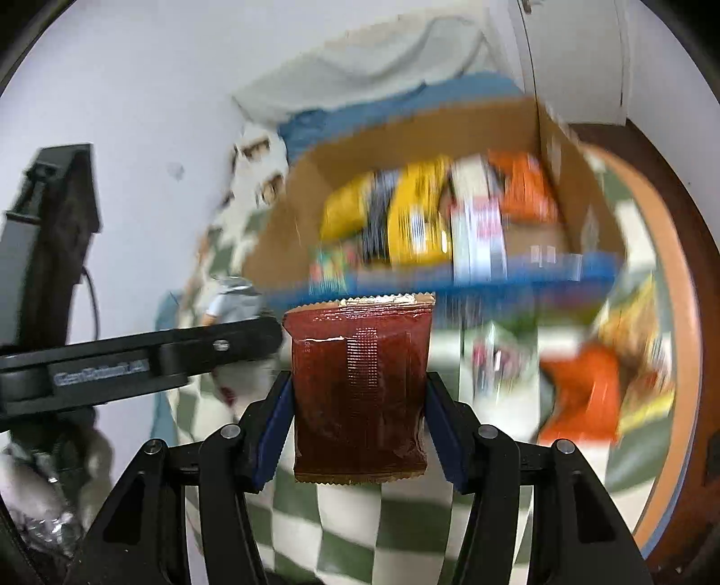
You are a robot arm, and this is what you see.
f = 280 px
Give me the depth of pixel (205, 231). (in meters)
Pixel (205, 231) sits about 1.043 meters away.

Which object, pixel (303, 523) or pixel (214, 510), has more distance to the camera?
Pixel (303, 523) is further away.

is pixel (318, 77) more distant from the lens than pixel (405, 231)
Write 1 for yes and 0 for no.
1

